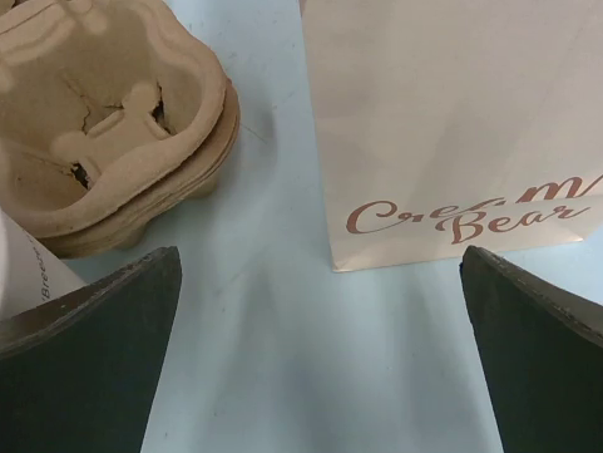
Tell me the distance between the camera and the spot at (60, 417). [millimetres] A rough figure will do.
88

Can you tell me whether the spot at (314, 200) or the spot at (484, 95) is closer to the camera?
spot at (484, 95)

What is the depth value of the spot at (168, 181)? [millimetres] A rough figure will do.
184

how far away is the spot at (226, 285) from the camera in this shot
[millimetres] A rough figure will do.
219

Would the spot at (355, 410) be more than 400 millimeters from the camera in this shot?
no

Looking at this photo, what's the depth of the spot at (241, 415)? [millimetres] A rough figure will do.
194

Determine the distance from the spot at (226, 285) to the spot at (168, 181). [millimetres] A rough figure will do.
57

